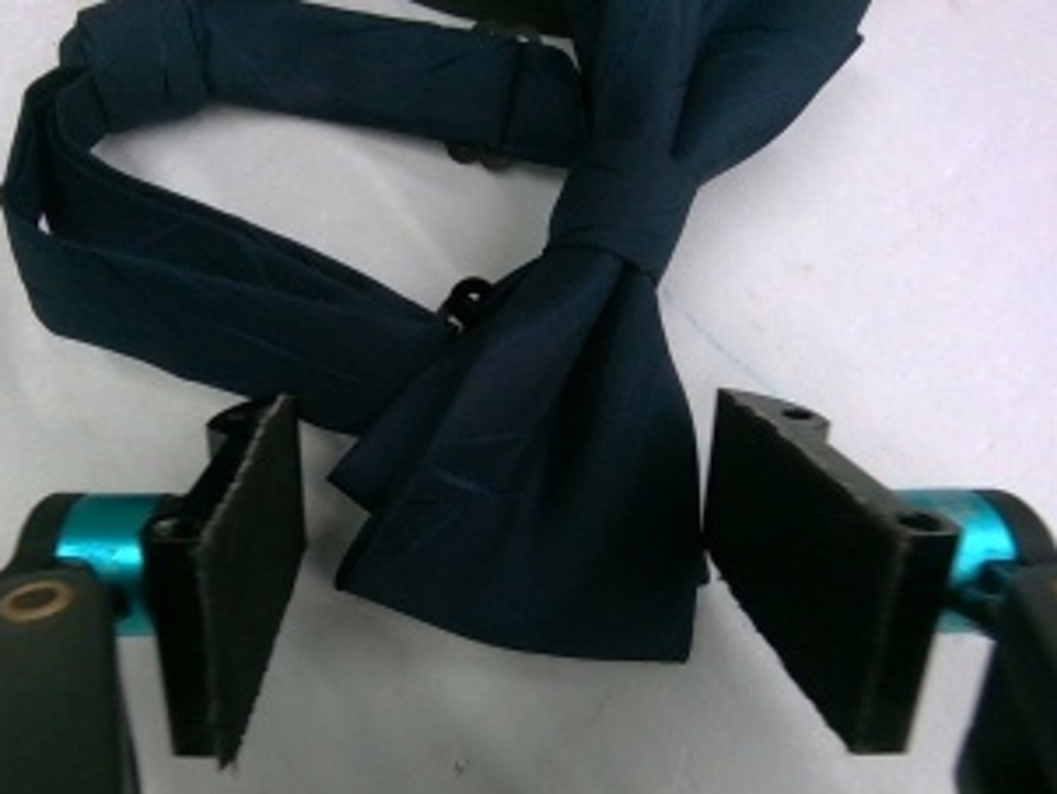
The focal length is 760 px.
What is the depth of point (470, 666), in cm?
10.1
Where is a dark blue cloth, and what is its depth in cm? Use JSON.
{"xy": [523, 470], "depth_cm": 9.7}
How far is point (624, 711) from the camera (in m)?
0.100
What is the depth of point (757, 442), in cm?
8.1
